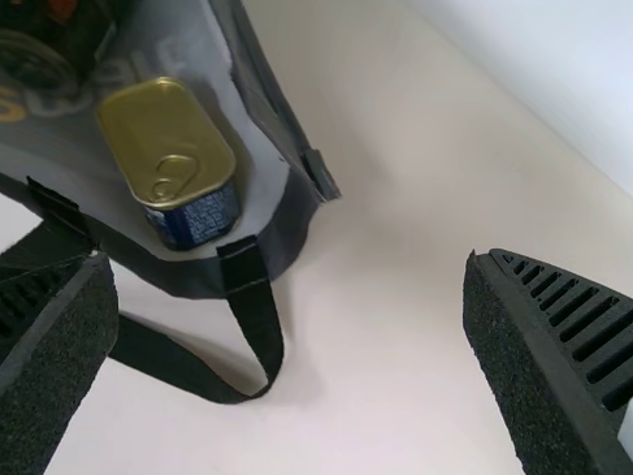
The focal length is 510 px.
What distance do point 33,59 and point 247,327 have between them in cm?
22.1

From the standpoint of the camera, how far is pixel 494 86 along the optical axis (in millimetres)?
367

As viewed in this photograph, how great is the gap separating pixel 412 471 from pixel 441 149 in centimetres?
20.3

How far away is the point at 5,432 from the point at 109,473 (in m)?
0.229

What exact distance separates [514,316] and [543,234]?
0.851 ft

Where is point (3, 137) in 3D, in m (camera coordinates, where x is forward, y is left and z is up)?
(0.332, 0.203, 0.065)

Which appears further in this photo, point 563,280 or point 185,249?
point 185,249

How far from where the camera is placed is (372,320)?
0.302 metres

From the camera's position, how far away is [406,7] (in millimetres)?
395

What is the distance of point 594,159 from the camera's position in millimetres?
339

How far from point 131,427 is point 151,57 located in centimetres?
25.2

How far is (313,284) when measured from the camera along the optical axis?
0.310 m

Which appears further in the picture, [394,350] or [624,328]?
[394,350]

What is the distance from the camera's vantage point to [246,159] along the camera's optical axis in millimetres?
337

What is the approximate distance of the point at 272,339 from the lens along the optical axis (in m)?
0.285

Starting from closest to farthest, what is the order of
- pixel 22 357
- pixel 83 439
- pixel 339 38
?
pixel 22 357 → pixel 83 439 → pixel 339 38

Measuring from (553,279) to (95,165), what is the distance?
303 millimetres

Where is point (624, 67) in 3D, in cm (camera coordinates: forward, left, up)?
(28.2, -17.4, 9.6)

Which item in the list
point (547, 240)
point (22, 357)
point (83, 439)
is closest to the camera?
point (22, 357)

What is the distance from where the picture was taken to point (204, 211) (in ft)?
0.912

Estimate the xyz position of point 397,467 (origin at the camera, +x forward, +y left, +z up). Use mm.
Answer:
(272, -43, -123)

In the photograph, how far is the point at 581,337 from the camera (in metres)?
0.081

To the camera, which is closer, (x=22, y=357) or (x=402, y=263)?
(x=22, y=357)
